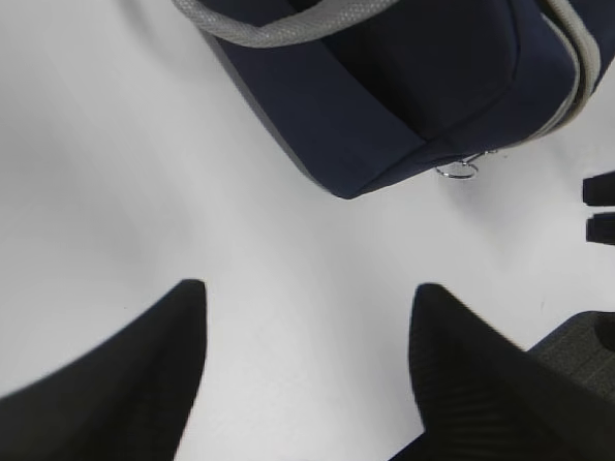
farther from camera (the point at column 25, row 312 vs the point at column 386, row 287):
point at column 386, row 287
sensor-to-point at column 406, row 81 distance (mm):
241
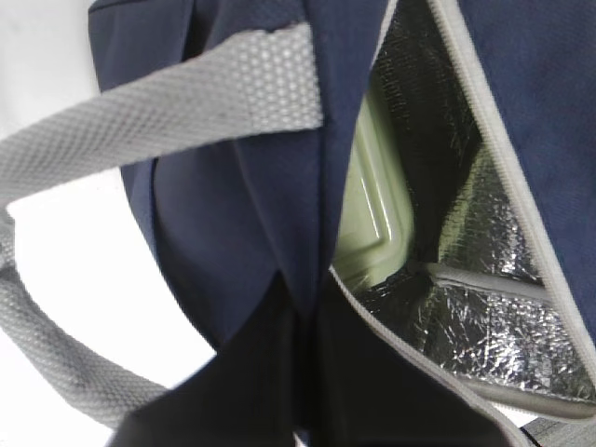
sensor-to-point at column 111, row 287 distance (mm):
282
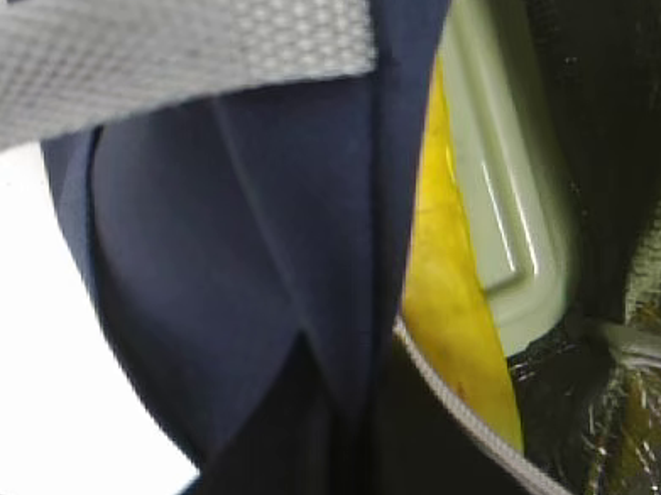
sensor-to-point at column 56, row 277 distance (mm):
285
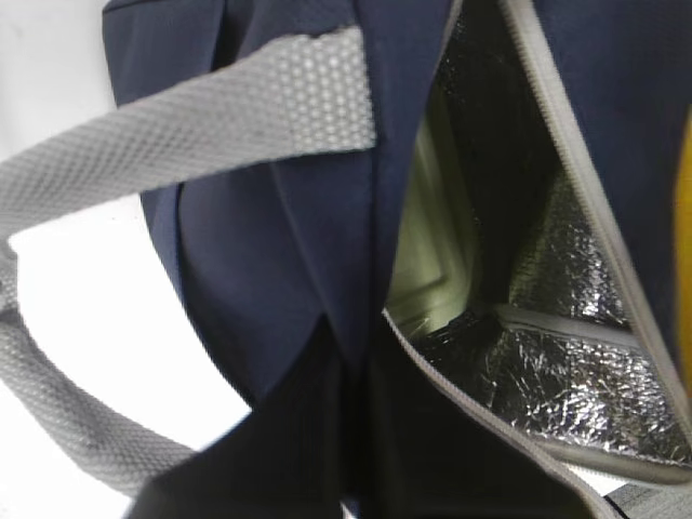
sensor-to-point at column 88, row 51 distance (mm):
259
